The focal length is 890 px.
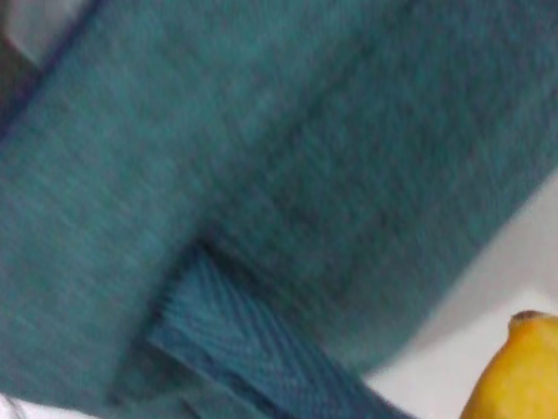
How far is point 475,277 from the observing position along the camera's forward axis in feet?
1.00

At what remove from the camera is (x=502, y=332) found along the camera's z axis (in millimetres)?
296

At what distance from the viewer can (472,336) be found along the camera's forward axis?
0.984 ft

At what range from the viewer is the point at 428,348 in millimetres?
304

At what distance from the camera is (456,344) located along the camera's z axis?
0.989 ft

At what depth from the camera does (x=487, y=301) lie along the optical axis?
0.30 m
